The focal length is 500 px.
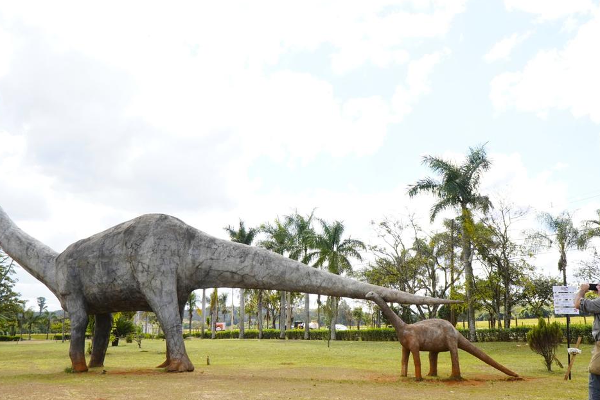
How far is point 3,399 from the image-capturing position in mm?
7395

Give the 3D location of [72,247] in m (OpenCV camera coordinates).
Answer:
(-5.66, 1.19, 12.32)

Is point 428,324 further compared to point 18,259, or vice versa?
point 18,259

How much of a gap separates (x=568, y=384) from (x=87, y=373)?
1025 centimetres

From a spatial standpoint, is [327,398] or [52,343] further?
[52,343]

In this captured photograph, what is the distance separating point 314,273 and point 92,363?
6.65m

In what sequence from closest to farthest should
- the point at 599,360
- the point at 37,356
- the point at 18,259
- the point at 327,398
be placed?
the point at 599,360, the point at 327,398, the point at 18,259, the point at 37,356

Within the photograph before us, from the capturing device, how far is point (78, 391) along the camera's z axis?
8.27 m

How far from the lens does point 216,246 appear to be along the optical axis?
1169 cm

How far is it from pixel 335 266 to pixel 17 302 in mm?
32512

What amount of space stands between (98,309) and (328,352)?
36.5ft

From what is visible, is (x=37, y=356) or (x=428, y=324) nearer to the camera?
(x=428, y=324)

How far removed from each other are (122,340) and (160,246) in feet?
105

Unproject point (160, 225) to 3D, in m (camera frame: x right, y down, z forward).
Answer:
(-3.29, 0.62, 11.71)

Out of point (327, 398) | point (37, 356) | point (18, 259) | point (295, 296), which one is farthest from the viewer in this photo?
point (295, 296)

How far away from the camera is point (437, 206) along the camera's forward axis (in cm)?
2767

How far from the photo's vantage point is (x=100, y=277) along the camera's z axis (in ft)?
38.3

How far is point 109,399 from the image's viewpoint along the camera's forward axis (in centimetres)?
745

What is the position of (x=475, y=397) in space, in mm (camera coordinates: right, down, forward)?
(2807, 3167, 7864)

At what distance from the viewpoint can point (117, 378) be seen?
1027 cm

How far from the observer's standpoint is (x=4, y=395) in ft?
25.5

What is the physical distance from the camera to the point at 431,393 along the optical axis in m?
8.26

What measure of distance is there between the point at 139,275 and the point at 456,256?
23.4 metres
